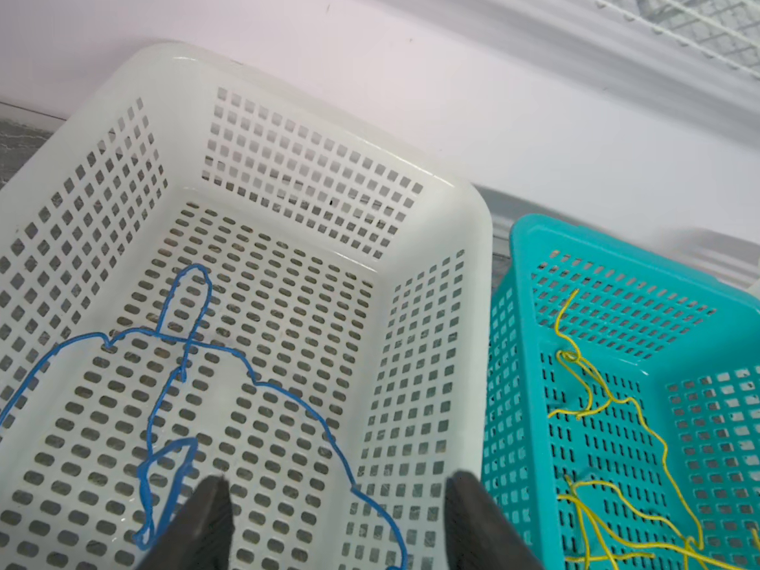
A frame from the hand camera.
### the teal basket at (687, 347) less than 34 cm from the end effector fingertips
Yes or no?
no

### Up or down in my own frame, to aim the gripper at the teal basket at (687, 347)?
down

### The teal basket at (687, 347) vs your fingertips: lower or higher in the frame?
higher

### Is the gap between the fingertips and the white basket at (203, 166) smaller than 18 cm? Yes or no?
no

